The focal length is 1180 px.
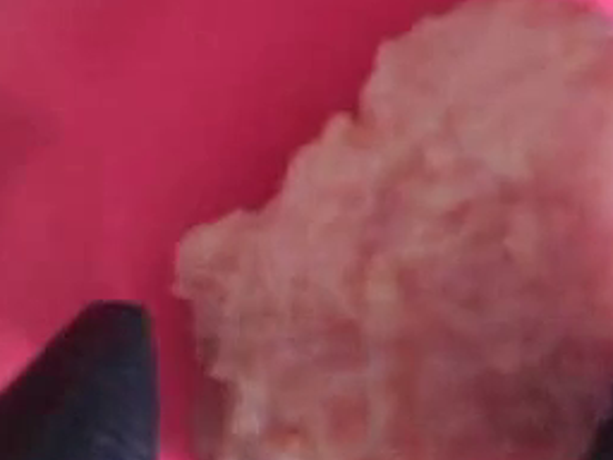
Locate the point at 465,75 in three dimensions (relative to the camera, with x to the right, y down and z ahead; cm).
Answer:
(1.4, -1.3, 10.2)

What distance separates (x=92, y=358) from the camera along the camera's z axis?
0.344 ft

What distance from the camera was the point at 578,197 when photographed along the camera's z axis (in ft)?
0.319

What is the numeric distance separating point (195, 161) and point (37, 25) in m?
0.023

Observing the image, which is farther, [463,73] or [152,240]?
[152,240]

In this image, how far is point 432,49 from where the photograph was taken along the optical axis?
105 millimetres

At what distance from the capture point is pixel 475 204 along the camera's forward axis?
0.099 metres

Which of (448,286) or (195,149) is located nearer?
(448,286)

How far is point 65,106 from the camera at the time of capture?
0.431 ft

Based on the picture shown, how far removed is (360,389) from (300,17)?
0.130 ft

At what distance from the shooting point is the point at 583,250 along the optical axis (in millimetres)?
99

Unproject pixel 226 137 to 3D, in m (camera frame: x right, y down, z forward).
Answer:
(-0.009, -0.010, 0.128)

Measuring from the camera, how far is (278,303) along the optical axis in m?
0.107

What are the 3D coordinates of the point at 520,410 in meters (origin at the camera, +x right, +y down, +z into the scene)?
(0.019, 0.015, 0.104)

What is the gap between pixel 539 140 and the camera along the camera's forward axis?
97mm

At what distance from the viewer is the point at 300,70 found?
12.3cm

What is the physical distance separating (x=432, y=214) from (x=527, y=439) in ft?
0.072

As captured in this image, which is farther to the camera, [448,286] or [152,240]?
[152,240]

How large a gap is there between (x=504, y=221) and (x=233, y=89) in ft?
0.128
